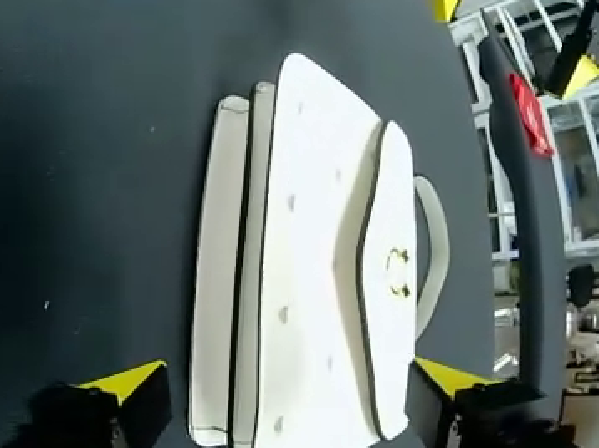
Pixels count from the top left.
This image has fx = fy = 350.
distance from the bag seen at (x=308, y=269) to point (x=328, y=271) ... 1.2 centimetres.
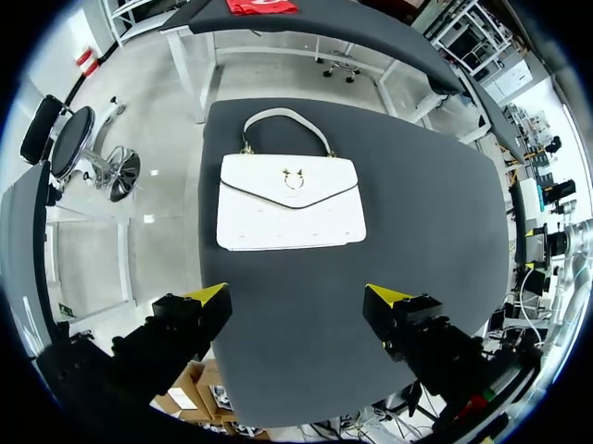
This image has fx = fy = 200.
distance from point (x=332, y=209) to the bag seen at (x=289, y=203) ... 6.0 centimetres.
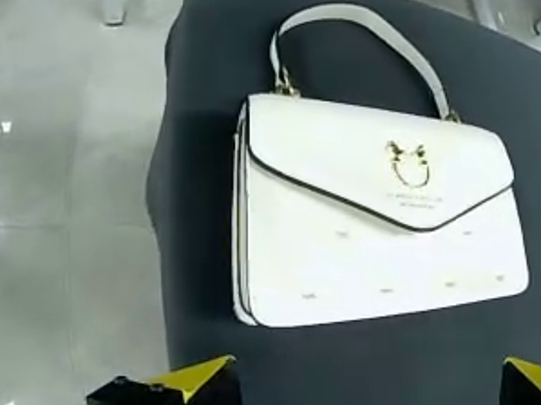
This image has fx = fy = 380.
distance from point (x=511, y=114) to the small gold clasp seen at (x=413, y=174) ... 22.1 centimetres.
